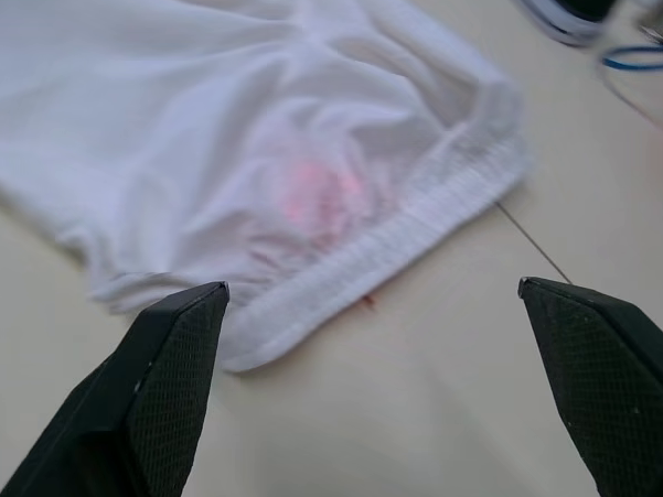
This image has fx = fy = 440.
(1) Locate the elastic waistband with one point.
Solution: (425, 216)
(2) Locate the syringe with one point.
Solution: Not in the image
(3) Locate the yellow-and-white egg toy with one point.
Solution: Not in this picture
